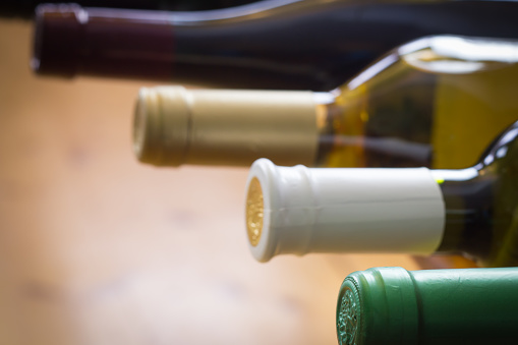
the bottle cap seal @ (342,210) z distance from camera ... 314 mm
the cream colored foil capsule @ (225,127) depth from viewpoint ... 389 mm
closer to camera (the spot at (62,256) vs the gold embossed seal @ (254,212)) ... the gold embossed seal @ (254,212)
